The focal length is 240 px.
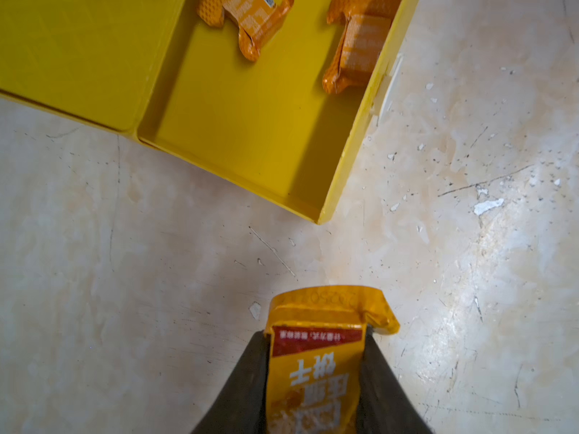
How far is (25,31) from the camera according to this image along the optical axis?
10.6 centimetres

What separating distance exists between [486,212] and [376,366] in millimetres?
164

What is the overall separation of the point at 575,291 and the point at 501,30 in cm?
18.7

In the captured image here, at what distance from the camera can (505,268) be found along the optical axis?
0.168 m

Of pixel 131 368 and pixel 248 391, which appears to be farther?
pixel 131 368

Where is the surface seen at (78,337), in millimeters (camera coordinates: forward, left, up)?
(275, 218, -117)

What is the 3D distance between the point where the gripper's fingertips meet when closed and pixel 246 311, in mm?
136

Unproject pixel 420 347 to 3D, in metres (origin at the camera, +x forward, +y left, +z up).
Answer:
(0.183, -0.102, -0.094)

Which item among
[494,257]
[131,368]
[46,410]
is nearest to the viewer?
[494,257]

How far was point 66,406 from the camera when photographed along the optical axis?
279 mm

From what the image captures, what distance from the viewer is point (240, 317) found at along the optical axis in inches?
8.78

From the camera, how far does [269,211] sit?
0.713ft

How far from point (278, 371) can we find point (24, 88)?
0.498ft

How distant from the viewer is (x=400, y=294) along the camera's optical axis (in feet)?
0.615

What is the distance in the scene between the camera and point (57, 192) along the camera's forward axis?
28.5 cm

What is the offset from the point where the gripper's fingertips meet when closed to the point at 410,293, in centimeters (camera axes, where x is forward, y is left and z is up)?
(8.9, -8.8, -0.9)

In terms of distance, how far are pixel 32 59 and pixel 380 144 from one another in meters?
0.203

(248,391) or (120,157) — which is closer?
(248,391)

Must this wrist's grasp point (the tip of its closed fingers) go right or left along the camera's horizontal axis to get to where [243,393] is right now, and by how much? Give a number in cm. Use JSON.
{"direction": "left", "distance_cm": 2.0}

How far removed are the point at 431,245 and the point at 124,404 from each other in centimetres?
31.9

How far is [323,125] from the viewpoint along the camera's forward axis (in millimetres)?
203

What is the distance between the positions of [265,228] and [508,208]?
0.191 m

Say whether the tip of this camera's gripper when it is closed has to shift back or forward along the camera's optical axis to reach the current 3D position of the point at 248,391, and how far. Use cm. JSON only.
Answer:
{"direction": "back", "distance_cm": 2.9}

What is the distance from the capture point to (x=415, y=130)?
0.606ft

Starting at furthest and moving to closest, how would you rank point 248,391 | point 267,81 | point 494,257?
point 267,81, point 494,257, point 248,391

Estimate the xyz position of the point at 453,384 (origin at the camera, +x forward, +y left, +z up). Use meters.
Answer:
(0.177, -0.124, -0.118)
